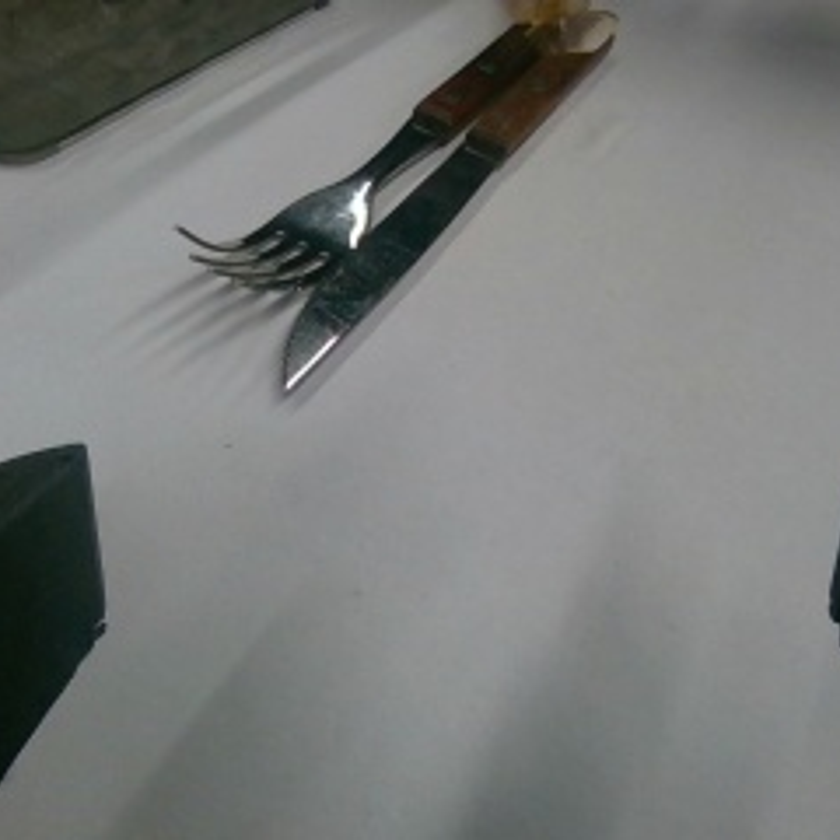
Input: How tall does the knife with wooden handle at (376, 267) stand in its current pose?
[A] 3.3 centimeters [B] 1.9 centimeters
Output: [B]
